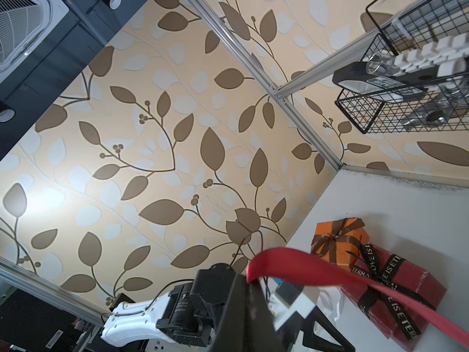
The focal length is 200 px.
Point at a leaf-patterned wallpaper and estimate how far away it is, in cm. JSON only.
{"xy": [150, 184], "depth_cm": 75.8}
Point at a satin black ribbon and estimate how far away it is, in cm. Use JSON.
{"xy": [324, 241], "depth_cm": 59.5}
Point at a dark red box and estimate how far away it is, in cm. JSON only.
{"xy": [412, 276], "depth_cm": 38.5}
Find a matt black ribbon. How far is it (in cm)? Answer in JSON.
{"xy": [382, 276], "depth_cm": 42.2}
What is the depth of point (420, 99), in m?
0.268
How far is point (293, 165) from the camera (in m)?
0.903
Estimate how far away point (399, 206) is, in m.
0.568
